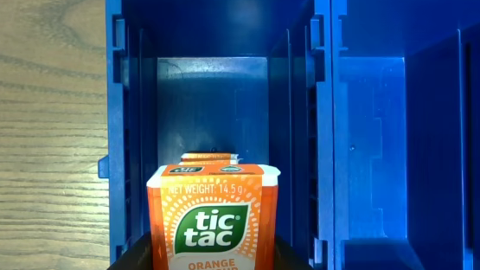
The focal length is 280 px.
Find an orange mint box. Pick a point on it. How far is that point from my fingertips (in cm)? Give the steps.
Where the fingertips would meet: pixel (208, 250), depth ~ 9.6 cm
Orange mint box: pixel (212, 201), depth ~ 8.1 cm
Ahead = object depth - fingertip depth = 8.1 - 9.6 = -1.5 cm
Right of the fingertips ~ 0.1 cm
Down from the fingertips ~ -2.0 cm
Distance = sqrt(ahead**2 + right**2 + down**2) = sqrt((-1.5)**2 + 0.1**2 + (-2.0)**2) = 2.5 cm
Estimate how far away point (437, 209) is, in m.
0.178
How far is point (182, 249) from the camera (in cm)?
8.3
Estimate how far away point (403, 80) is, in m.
0.205
